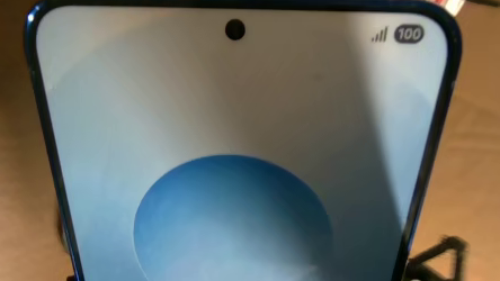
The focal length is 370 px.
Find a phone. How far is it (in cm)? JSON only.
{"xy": [242, 110], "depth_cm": 7.2}
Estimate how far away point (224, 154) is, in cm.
7.6
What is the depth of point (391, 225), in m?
0.08
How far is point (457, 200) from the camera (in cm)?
80.8
